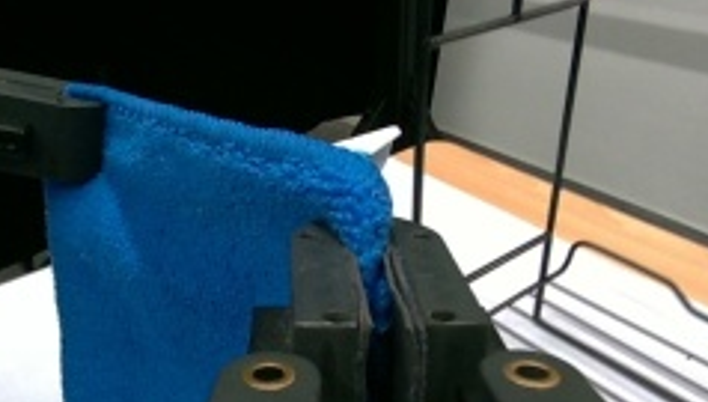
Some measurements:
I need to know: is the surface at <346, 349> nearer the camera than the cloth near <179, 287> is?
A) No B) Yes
B
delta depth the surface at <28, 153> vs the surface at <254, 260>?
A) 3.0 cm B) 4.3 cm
A
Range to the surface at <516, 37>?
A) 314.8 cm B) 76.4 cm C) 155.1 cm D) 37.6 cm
C
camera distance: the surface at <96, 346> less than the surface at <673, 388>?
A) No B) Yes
B
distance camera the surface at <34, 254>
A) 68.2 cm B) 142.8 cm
B
